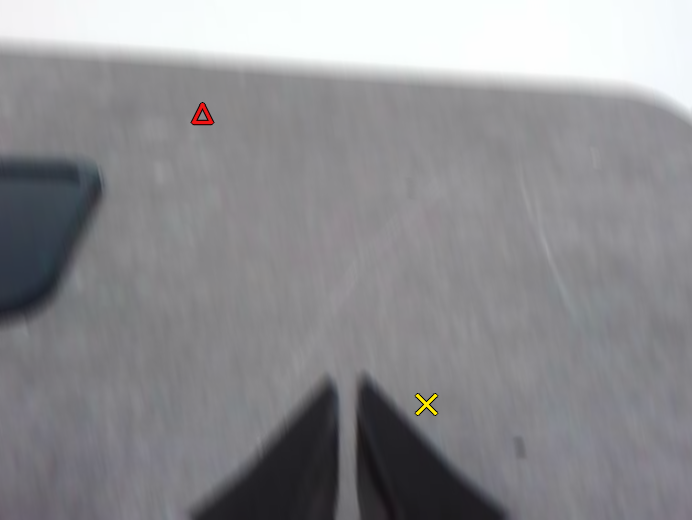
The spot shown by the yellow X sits 11 in from the camera.
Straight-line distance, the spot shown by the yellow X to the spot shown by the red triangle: 15 in.
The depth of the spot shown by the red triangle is 21 in.
